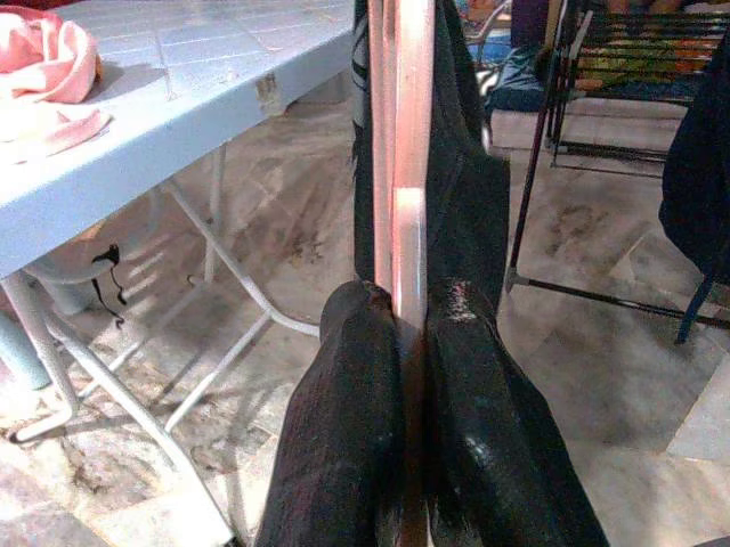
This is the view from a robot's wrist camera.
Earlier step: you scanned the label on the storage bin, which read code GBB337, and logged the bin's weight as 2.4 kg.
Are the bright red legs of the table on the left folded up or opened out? The table's legs are opened out, but they are white rather than bright red.
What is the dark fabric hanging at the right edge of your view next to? It is next to a dark rack with thin bars.
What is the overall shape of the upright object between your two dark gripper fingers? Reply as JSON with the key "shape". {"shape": "long, narrow and straight"}
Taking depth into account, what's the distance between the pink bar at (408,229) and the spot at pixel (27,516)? 1.120 m
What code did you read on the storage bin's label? The code on the storage bin's label was GBB337.
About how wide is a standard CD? A standard CD is about 12 centimetres across.
